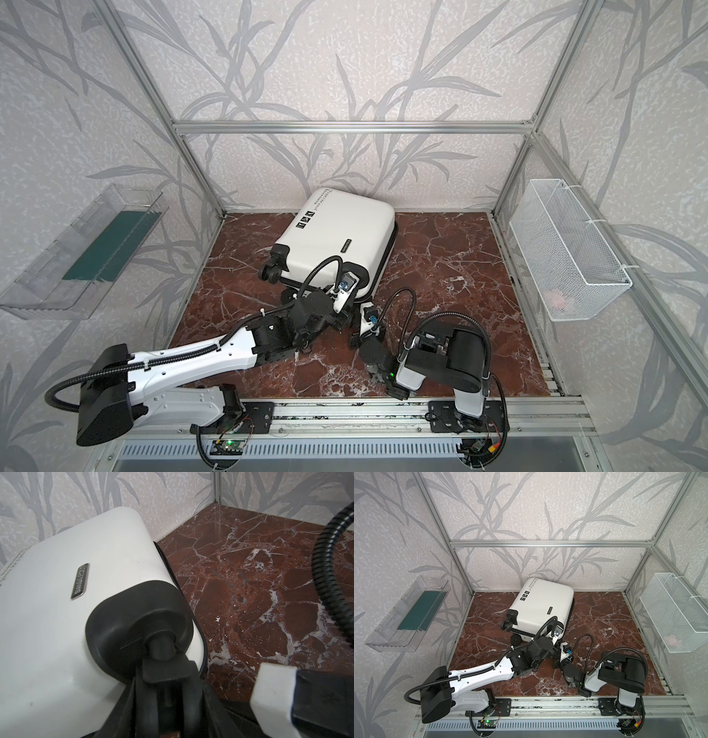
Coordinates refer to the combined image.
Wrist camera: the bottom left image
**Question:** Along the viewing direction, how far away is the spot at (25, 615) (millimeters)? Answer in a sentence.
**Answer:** Its depth is about 141 mm.

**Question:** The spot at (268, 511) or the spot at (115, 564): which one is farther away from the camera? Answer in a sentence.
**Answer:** The more distant is the spot at (268, 511).

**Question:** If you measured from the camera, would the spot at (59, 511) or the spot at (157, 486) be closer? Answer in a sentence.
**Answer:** The closer one is the spot at (59, 511).

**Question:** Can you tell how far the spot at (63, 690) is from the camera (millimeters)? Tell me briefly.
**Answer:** Somewhere near 93 mm.

